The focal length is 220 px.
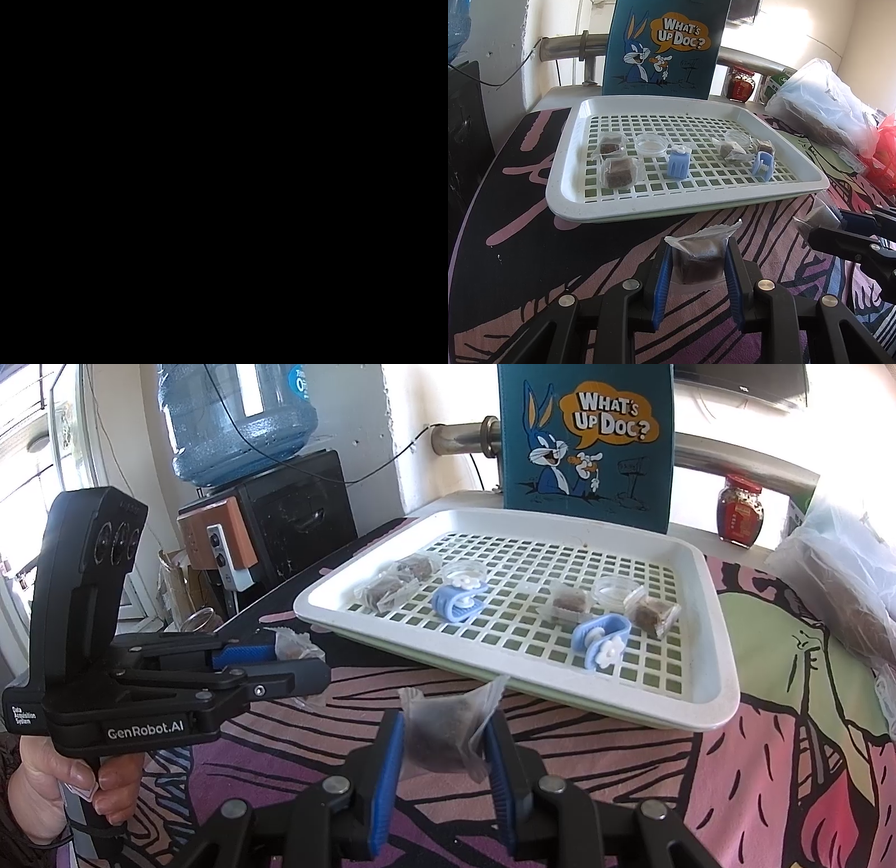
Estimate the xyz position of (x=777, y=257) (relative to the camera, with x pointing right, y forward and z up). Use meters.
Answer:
(0.095, 0.172, -0.069)

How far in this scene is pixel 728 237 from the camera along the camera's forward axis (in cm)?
11.2

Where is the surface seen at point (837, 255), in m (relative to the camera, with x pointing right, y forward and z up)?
(0.105, 0.103, -0.047)

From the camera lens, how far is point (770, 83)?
559 mm

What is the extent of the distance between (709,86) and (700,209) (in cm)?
41.3

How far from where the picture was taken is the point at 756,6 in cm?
117.6

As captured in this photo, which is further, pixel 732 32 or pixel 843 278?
pixel 732 32

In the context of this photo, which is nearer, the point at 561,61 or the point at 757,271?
the point at 757,271

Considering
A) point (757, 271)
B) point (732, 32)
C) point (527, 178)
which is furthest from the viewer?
point (732, 32)

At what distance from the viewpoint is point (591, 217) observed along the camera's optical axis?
13.7 centimetres

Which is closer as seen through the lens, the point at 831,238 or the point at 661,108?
the point at 831,238

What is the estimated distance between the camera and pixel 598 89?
465 millimetres

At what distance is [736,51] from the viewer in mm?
550

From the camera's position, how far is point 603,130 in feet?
0.93

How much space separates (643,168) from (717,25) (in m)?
0.40

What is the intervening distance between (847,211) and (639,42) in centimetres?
46.9

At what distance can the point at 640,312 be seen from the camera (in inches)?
2.67

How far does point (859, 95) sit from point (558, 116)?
261.1 cm

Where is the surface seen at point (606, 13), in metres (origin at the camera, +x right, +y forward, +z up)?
(-0.481, 1.094, 1.139)

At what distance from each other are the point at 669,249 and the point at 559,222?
118 mm

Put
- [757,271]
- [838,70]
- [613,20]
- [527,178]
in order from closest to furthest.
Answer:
[757,271], [527,178], [613,20], [838,70]

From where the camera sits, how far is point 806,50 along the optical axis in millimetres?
1554

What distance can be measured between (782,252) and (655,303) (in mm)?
154
